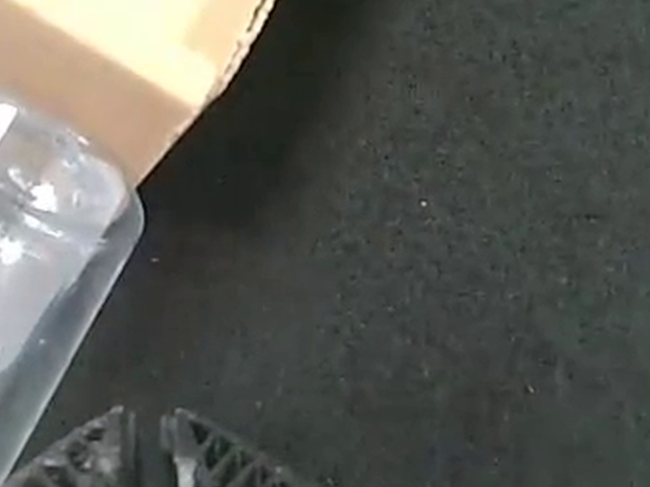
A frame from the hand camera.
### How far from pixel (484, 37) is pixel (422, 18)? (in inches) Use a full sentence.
The distance from pixel (422, 18) to pixel (484, 37) is 0.6 in.

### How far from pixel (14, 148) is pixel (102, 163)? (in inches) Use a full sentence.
The distance from pixel (102, 163) to pixel (14, 148) is 0.5 in.

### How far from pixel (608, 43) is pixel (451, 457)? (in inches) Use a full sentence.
The distance from pixel (451, 457) to pixel (608, 43) is 4.3 in.

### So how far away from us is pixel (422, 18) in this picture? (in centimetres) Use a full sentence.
Relative to the camera, pixel (422, 18) sits at a depth of 20.0 cm.

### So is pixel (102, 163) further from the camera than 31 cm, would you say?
No.

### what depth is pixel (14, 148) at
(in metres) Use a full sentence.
Pixel (14, 148) has a depth from the camera of 0.128 m.

